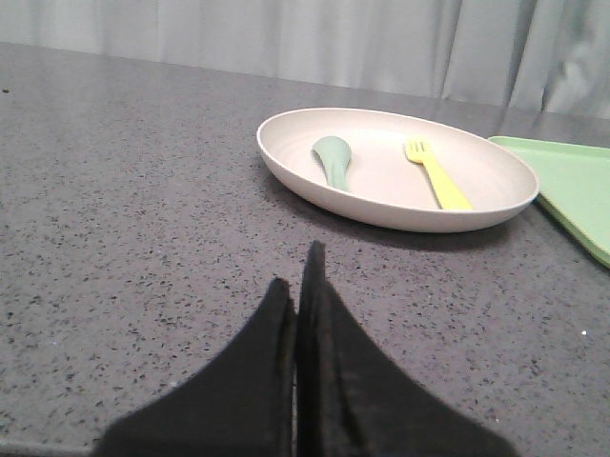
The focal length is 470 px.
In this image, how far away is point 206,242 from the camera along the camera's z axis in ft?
0.922

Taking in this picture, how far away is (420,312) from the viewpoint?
245 mm

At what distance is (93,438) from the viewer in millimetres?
162

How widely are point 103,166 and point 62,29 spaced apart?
46.2 cm

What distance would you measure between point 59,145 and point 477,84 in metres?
0.603

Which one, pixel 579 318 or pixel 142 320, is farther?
pixel 579 318

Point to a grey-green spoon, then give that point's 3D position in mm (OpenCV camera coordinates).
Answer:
[334, 158], at (24, -41, 396)

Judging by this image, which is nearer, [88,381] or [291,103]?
[88,381]

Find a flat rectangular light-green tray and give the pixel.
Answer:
(572, 186)

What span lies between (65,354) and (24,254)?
0.083 metres

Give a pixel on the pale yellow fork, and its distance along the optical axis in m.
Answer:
[436, 175], 0.396 m

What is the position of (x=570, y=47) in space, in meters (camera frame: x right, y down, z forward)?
(0.406, -0.246, 0.723)

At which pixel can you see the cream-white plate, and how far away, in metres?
[381, 204], 0.288 metres

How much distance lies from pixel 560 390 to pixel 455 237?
0.434 ft

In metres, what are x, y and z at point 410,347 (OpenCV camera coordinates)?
(0.049, 0.066, 0.222)

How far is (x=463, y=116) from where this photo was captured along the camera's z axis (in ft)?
2.151

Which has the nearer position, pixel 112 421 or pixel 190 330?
pixel 112 421

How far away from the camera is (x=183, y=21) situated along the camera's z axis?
69.5cm

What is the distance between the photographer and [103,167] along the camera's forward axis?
1.180ft

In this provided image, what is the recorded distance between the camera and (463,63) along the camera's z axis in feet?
2.361

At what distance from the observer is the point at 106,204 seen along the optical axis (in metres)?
0.308
